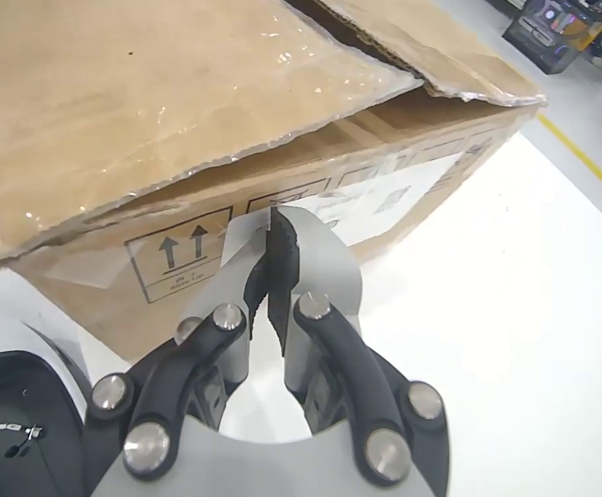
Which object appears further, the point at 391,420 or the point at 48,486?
the point at 48,486

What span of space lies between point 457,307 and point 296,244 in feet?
0.813

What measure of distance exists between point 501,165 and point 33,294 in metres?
0.992

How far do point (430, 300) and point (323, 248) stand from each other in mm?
224

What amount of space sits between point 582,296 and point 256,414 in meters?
0.363

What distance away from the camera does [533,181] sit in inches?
16.73

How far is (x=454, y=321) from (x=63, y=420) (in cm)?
56.1

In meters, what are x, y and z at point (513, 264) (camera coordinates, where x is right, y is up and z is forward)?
(0.220, -0.018, 0.344)

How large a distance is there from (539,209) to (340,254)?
1.341 feet

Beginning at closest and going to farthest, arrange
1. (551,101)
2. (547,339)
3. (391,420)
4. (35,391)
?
(391,420)
(547,339)
(35,391)
(551,101)

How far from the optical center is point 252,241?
12.1 cm

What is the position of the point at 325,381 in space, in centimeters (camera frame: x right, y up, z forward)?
(0.5, -3.3, 8.0)

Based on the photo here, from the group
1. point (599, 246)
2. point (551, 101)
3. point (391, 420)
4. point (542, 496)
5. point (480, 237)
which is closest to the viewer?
point (391, 420)

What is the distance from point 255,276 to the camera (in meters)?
0.106

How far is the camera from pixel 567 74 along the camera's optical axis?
2.355 m

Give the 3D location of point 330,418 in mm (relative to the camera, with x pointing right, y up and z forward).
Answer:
(6, -41, 77)

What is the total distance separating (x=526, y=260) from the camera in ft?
1.156

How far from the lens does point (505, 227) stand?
0.368m

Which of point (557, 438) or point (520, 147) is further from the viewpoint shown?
point (520, 147)

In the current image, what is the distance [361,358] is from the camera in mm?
76

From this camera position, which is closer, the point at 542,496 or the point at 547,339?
the point at 542,496

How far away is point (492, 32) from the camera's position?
2.352m

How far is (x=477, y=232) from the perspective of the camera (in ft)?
1.156
